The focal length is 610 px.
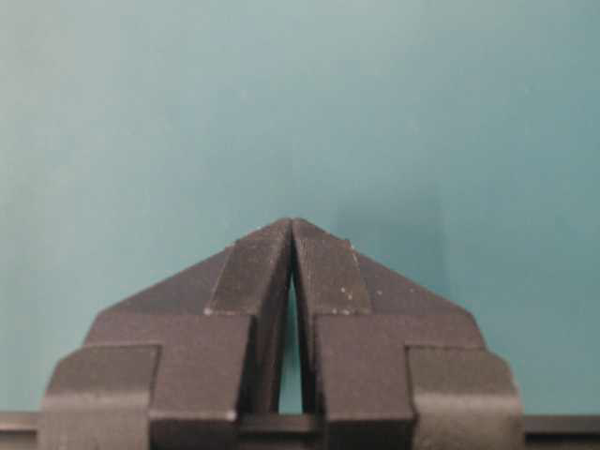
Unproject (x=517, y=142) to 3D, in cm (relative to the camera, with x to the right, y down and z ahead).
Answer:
(6.4, -2.6, 17.7)

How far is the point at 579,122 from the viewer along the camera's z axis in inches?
6.99

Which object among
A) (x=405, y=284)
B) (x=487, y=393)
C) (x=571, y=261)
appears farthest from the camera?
(x=571, y=261)

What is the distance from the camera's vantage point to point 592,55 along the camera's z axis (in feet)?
0.593

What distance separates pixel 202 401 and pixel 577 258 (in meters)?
0.138

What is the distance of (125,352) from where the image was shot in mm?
74

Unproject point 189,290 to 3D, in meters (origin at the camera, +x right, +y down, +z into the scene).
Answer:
(-0.016, 0.009, 0.094)

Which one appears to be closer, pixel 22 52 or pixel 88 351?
pixel 88 351

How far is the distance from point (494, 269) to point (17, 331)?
0.444 ft

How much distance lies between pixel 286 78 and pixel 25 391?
0.116 metres

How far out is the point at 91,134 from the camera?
179mm

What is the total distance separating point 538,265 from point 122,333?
130 mm

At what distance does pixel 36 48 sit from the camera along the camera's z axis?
0.185m

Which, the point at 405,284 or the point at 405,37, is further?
the point at 405,37

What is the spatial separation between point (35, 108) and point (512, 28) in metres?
0.145

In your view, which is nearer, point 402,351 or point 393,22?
point 402,351

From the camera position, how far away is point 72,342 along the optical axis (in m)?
0.170

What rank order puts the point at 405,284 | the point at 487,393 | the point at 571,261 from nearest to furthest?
the point at 487,393, the point at 405,284, the point at 571,261

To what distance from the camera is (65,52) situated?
184mm

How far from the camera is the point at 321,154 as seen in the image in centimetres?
17.7

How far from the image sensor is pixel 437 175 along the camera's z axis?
0.176 meters

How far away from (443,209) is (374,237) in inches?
0.85

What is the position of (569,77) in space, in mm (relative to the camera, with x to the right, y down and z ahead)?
(81, -46, 180)
